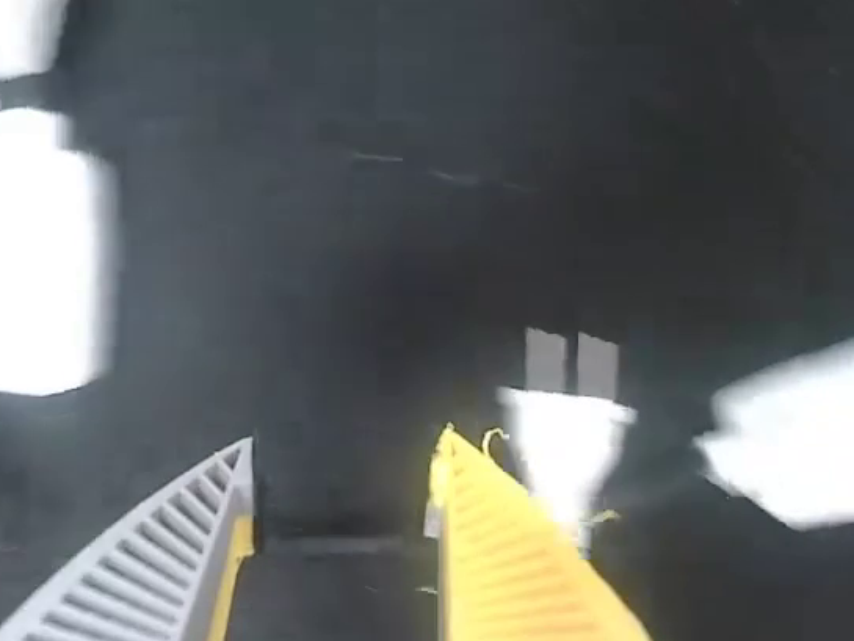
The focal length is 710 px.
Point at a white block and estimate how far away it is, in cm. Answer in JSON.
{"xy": [10, 248], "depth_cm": 16.3}
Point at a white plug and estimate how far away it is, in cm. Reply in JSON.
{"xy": [564, 416], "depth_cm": 17.6}
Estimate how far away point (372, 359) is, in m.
0.171
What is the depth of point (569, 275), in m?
0.170
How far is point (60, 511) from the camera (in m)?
0.175
